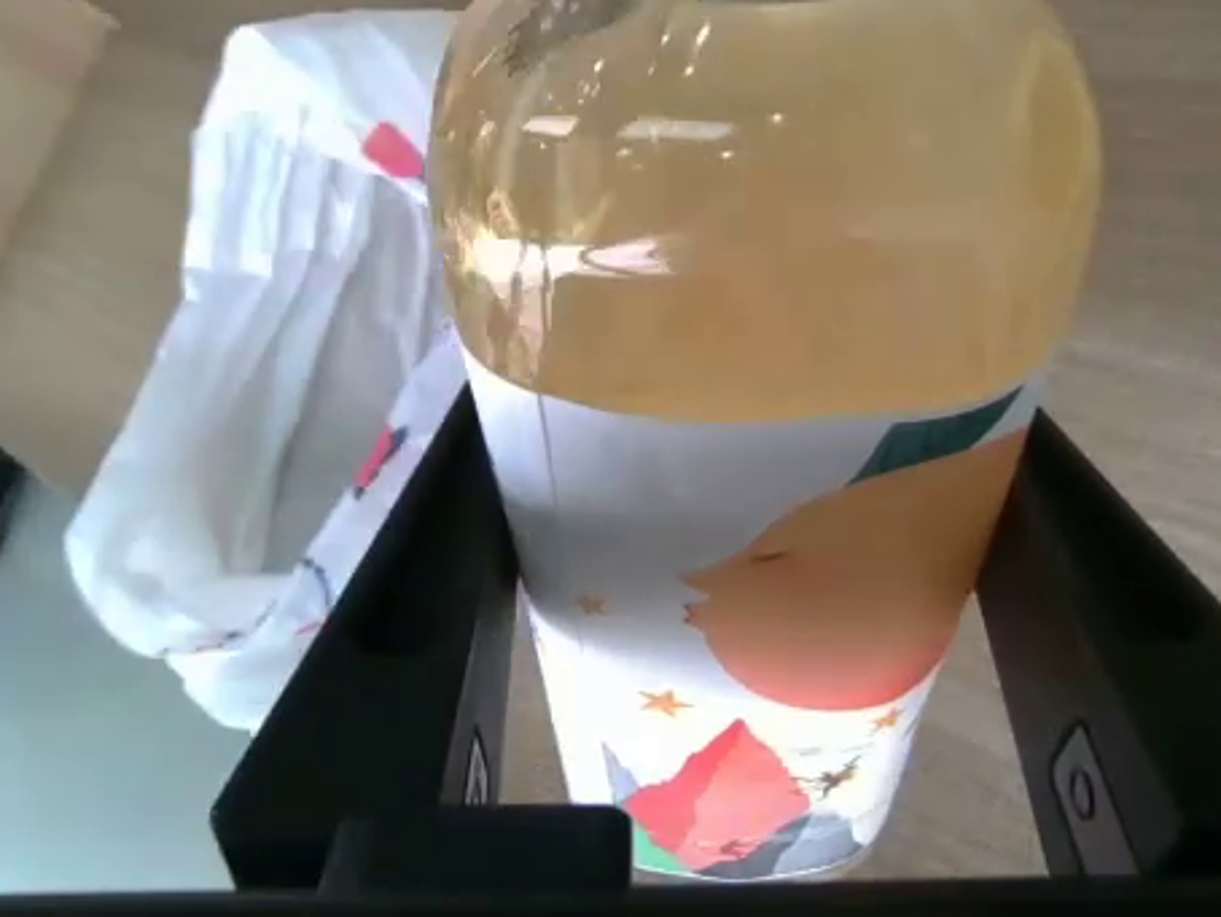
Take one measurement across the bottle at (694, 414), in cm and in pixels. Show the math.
Actual size: about 5.5 cm
Edges: (480, 414), (1034, 414)
Size in the image = 1034 - 480 = 554 px
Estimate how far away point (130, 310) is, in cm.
58.4
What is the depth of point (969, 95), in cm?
7.1
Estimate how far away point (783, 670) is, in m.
0.101
